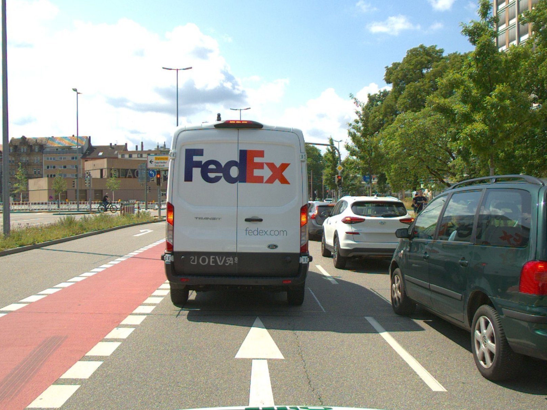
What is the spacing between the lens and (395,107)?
71880 millimetres

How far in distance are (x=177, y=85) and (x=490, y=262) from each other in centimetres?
4594

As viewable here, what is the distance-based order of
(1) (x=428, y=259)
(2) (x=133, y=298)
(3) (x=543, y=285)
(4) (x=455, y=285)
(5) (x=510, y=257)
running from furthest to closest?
(2) (x=133, y=298), (1) (x=428, y=259), (4) (x=455, y=285), (5) (x=510, y=257), (3) (x=543, y=285)

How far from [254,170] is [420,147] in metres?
35.6

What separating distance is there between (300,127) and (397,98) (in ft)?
215

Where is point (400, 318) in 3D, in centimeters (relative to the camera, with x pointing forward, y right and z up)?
(736, 168, -144)

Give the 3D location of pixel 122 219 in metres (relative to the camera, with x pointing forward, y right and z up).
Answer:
(28.80, -7.95, -0.74)

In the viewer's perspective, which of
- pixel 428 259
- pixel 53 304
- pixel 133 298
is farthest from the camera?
pixel 133 298

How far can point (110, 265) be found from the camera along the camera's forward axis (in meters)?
12.6

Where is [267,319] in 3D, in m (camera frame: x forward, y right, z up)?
(7.15, -0.07, -1.42)

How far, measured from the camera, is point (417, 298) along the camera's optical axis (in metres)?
7.14

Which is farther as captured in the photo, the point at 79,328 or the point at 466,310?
the point at 79,328

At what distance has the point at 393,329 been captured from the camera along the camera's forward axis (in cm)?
682

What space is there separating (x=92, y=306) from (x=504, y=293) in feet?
18.3

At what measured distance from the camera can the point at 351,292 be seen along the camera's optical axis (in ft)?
30.8

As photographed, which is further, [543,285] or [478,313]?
[478,313]

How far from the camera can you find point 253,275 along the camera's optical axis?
725cm

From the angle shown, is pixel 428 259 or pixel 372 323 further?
pixel 372 323

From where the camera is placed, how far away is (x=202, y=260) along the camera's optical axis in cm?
735

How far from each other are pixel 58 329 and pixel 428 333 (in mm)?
4375

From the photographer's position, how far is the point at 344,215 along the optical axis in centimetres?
1273

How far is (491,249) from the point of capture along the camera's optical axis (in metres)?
5.10

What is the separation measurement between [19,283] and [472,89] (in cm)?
1016
